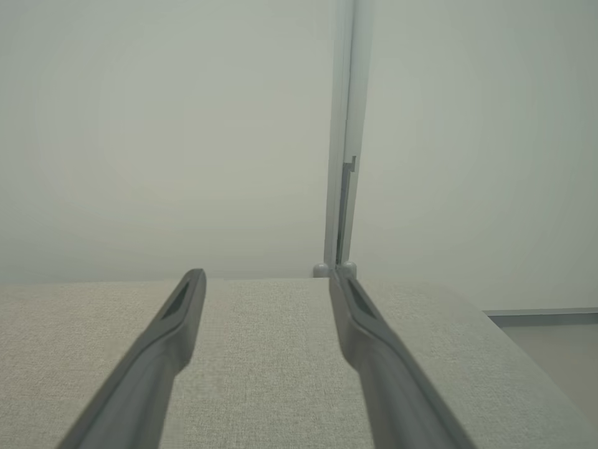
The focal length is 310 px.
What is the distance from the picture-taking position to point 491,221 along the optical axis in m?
0.80

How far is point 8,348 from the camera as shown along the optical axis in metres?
0.30

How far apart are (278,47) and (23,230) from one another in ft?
2.35

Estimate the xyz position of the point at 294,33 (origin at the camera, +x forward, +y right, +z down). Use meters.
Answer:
(0.578, -0.008, -0.360)

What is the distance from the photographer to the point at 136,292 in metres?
0.42

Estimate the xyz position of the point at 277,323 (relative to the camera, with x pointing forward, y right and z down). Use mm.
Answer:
(377, -27, 121)

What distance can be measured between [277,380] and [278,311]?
0.11 m

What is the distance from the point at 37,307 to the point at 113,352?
17.4cm

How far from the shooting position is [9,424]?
226 mm

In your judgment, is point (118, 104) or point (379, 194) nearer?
point (118, 104)

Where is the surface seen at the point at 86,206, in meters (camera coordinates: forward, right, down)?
(0.650, -0.485, -0.042)

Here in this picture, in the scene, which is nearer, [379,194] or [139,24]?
[139,24]

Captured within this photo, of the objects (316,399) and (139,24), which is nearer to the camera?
(316,399)

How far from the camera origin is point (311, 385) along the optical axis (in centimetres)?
29.7

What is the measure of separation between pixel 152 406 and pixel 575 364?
123.4 centimetres

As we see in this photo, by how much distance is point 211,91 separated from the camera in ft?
1.95

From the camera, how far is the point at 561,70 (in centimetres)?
67.0

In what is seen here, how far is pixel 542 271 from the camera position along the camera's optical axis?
0.89 metres

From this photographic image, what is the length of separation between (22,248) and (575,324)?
1.64 metres

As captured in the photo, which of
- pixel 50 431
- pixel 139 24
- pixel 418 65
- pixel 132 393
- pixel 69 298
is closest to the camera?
pixel 132 393

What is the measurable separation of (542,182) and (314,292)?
65.6 centimetres

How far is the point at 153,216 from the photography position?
67.5 centimetres

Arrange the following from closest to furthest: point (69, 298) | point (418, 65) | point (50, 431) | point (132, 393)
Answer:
1. point (132, 393)
2. point (50, 431)
3. point (69, 298)
4. point (418, 65)
